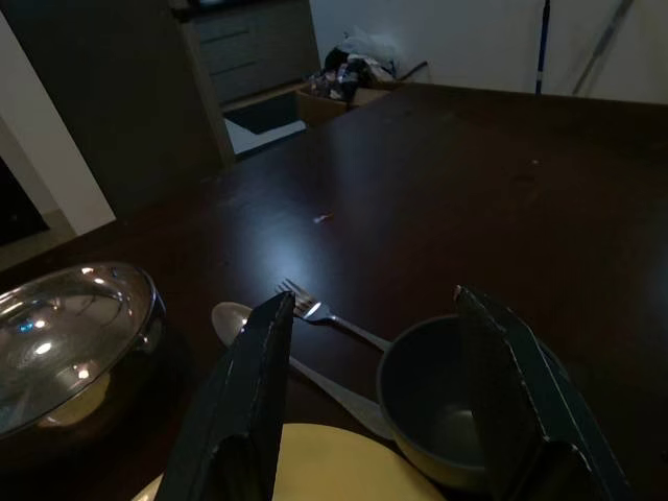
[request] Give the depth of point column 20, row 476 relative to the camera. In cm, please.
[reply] 28.3 cm.
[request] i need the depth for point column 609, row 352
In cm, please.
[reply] 28.2 cm.
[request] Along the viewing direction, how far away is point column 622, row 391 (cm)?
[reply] 25.7 cm.
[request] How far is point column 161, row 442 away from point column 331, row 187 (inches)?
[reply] 14.4 in.
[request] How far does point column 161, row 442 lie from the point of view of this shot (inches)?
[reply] 11.2 in.
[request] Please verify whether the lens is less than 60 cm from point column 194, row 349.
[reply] Yes.
